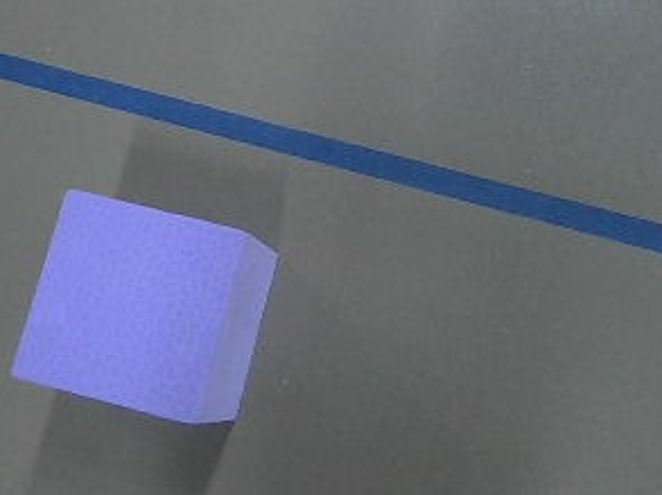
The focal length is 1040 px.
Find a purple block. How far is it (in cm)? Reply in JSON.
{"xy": [150, 297], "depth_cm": 32.3}
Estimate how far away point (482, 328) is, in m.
0.370
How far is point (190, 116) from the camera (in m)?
0.399
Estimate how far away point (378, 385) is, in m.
0.370
